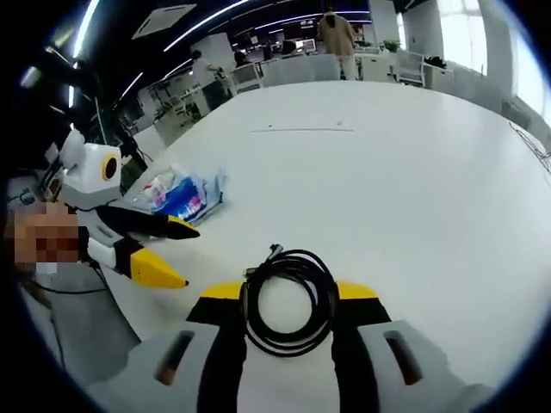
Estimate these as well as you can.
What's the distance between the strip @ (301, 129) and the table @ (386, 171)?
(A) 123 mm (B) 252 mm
(B)
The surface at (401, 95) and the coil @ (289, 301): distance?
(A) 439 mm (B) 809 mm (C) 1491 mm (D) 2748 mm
(B)
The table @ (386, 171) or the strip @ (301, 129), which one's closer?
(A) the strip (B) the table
(B)
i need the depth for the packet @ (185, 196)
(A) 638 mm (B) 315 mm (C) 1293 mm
(B)
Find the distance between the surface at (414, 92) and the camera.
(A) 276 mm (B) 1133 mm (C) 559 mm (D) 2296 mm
(C)
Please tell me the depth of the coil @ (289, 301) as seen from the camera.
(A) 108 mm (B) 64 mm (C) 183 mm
(C)
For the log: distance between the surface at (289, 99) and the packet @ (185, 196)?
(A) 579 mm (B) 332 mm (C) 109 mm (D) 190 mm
(A)
